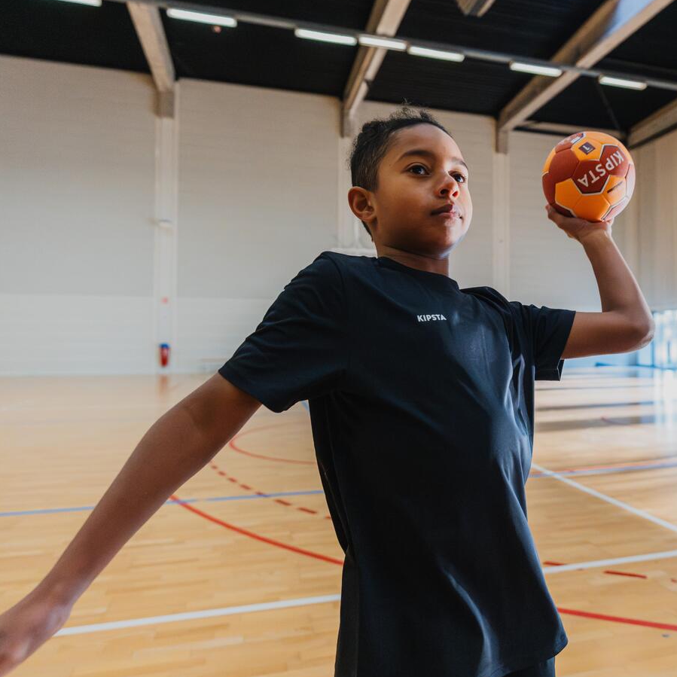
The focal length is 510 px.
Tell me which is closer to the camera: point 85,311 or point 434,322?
point 434,322

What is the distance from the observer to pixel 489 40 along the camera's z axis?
1153 cm

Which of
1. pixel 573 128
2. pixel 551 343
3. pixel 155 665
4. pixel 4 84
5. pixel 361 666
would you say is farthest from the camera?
pixel 573 128

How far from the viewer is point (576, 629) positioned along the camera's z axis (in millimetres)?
2132

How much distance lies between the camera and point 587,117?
618 inches

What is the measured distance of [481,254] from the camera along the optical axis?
15.4 m

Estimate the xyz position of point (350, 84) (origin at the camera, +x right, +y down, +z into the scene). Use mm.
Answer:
(318, -6689, 13395)

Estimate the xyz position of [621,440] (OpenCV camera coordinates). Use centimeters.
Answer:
(320, 114, 587)

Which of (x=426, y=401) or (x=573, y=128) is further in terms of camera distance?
(x=573, y=128)

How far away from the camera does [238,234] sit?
1386 centimetres

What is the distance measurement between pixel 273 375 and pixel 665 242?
18128 millimetres

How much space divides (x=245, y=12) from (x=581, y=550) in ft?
36.7

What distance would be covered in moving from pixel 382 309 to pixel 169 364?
13496mm

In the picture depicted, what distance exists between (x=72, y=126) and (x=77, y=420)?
9.49 meters

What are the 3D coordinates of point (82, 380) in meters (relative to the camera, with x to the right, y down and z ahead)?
(-6.04, 0.99, 12.13)

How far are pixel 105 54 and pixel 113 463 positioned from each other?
11.9 meters

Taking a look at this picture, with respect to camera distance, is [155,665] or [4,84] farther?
[4,84]

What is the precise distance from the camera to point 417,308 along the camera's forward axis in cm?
82

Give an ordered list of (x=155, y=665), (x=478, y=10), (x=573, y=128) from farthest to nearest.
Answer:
(x=573, y=128) → (x=478, y=10) → (x=155, y=665)

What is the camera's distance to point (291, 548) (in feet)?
9.66

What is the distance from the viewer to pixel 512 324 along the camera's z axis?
974mm

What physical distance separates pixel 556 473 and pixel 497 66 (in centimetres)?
1191

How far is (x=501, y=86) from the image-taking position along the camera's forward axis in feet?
46.1
